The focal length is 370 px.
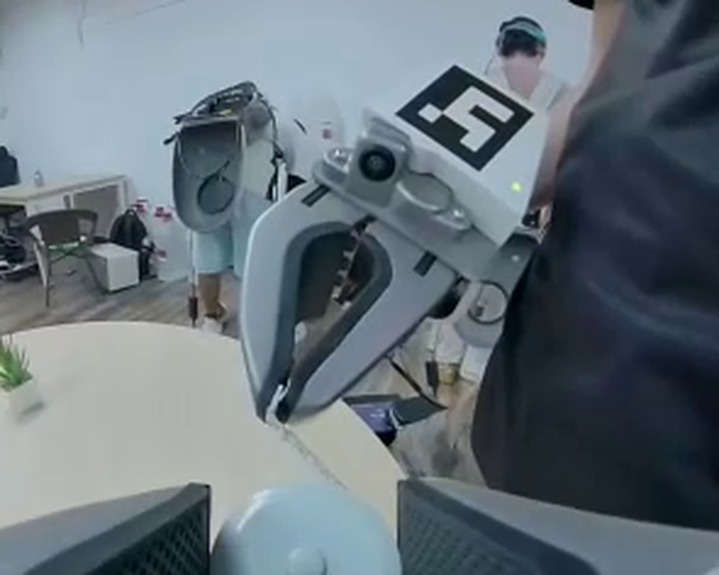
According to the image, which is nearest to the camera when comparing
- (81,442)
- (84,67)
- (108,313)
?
(81,442)

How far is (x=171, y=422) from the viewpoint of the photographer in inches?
17.09

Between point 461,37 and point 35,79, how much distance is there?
4157mm

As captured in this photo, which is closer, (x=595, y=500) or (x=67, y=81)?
(x=595, y=500)

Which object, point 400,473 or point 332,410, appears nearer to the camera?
point 400,473

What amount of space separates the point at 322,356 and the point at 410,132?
0.109m

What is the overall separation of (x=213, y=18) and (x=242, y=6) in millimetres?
255

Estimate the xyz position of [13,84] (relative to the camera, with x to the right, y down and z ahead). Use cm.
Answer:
(-384.6, -243.8, 281.5)

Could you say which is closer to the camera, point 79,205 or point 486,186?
point 486,186

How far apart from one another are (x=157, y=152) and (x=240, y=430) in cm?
301.4

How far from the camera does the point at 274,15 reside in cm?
213.9

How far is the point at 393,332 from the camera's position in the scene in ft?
0.486

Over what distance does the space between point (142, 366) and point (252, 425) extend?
23.5 centimetres

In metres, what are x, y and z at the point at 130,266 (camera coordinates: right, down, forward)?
(-1.684, -0.168, 2.401)

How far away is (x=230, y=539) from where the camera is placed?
84mm

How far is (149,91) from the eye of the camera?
99.32 inches

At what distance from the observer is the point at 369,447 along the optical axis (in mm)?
442

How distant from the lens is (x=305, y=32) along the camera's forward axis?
214.0 cm

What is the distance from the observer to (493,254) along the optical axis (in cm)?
18.3

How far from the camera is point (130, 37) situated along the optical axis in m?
2.392

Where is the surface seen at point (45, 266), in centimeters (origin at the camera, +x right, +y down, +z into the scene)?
(-233.7, -18.1, 216.9)

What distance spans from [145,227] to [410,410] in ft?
9.591

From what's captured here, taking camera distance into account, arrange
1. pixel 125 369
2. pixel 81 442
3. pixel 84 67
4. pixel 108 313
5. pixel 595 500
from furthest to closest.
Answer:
pixel 84 67, pixel 108 313, pixel 125 369, pixel 81 442, pixel 595 500
